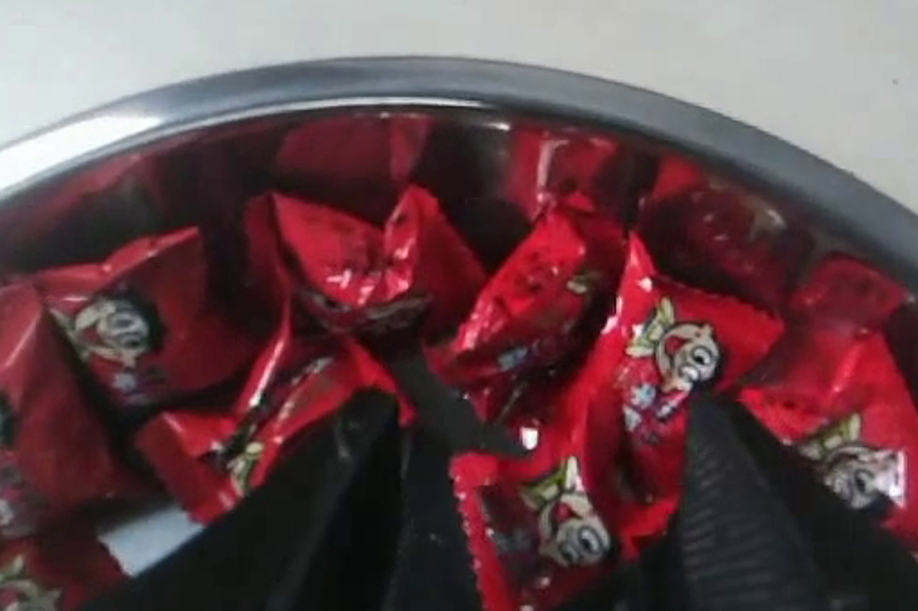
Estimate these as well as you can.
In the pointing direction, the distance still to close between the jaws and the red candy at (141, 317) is 0.015 m.
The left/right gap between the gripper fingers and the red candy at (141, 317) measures 0.059 m left.
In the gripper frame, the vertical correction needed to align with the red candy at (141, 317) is 0.013 m up.
